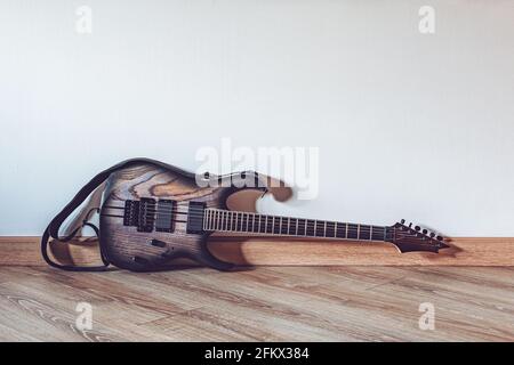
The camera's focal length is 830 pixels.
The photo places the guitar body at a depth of 2.21 m.
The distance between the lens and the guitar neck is 2.22 m.
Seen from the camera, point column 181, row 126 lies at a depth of 2.29 m.
